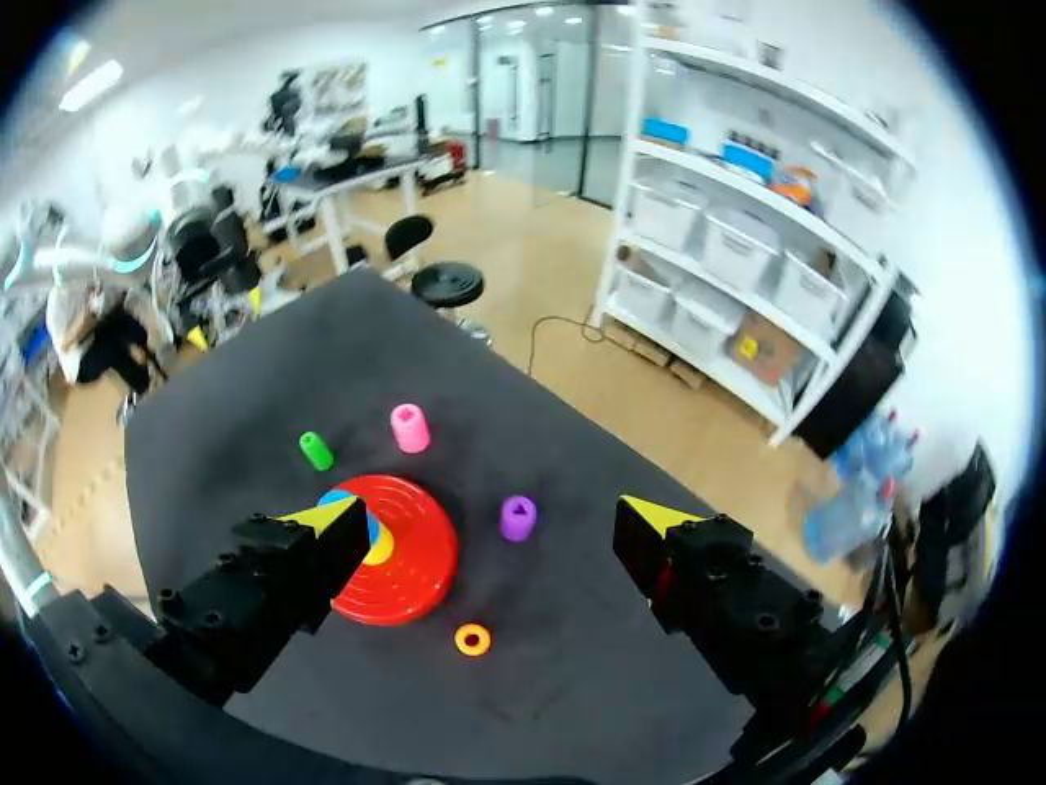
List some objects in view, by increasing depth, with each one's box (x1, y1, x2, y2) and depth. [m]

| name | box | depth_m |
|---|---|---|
| orange ring | [454, 623, 492, 657] | 0.259 |
| yellow disc | [363, 522, 394, 566] | 0.292 |
| red round plate | [333, 474, 458, 626] | 0.300 |
| purple cylinder | [500, 496, 538, 543] | 0.333 |
| green cylinder | [299, 432, 333, 471] | 0.369 |
| pink cylinder | [391, 404, 430, 453] | 0.384 |
| white storage bin | [703, 208, 780, 291] | 0.954 |
| white storage bin | [631, 185, 708, 250] | 1.125 |
| cardboard box | [729, 312, 802, 386] | 1.218 |
| white storage bin | [670, 299, 740, 365] | 1.296 |
| white storage bin | [675, 276, 745, 334] | 1.300 |
| black stool | [384, 214, 492, 345] | 1.340 |
| white storage bin | [615, 268, 672, 325] | 1.437 |
| cardboard box | [668, 358, 706, 389] | 1.465 |
| cardboard box | [633, 337, 672, 368] | 1.557 |

